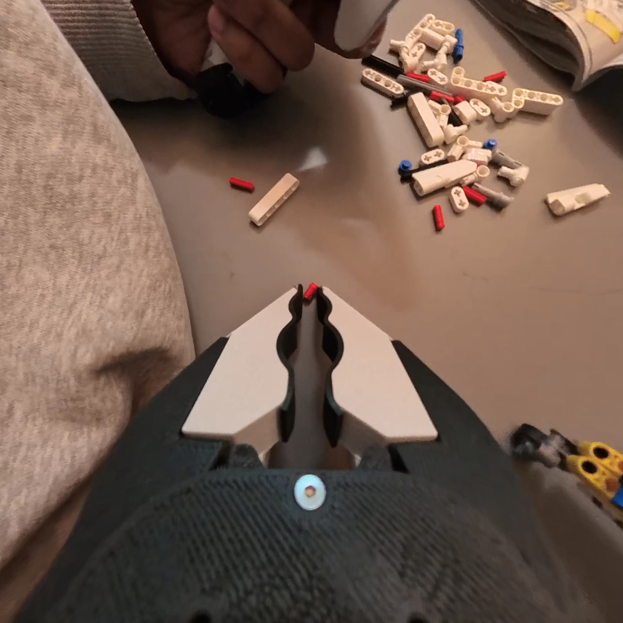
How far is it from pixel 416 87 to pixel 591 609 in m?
0.31

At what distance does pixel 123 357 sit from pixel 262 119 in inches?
6.86

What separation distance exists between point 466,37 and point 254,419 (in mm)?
290

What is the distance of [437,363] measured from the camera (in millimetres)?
149

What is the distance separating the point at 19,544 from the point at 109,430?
0.143 ft

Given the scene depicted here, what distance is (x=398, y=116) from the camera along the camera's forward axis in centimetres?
18.1

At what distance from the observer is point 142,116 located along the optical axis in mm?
183

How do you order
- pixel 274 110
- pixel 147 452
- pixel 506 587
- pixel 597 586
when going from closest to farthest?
pixel 506 587 < pixel 147 452 < pixel 597 586 < pixel 274 110

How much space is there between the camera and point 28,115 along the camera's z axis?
89mm

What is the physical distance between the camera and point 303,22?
144 millimetres

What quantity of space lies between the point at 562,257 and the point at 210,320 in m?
0.22

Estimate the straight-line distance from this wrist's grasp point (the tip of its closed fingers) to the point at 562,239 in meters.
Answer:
0.16

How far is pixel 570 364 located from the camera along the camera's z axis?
14.7 centimetres

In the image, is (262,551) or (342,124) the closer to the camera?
(262,551)

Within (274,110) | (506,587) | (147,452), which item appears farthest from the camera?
(274,110)

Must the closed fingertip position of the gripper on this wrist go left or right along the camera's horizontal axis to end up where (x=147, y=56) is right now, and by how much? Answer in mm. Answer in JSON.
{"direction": "left", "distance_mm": 92}

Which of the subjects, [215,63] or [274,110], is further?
[274,110]

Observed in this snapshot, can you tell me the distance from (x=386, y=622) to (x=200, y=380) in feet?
0.21

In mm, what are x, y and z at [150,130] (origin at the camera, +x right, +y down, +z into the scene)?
(-111, -125, 181)

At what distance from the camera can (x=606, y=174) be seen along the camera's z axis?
16.9 cm

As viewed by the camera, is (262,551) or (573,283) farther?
(573,283)

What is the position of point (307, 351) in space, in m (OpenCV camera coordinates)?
(-0.002, 0.023, 0.151)

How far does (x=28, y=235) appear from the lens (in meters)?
0.09

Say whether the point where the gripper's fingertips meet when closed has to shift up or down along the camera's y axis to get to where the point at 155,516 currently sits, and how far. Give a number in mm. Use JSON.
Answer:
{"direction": "down", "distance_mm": 51}

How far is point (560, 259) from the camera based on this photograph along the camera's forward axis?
159 millimetres

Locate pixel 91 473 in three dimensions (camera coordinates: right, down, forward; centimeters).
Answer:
(-9.7, 7.2, 11.5)

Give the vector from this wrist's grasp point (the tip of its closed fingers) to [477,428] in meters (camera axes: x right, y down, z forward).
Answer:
(0.042, 0.044, -0.087)
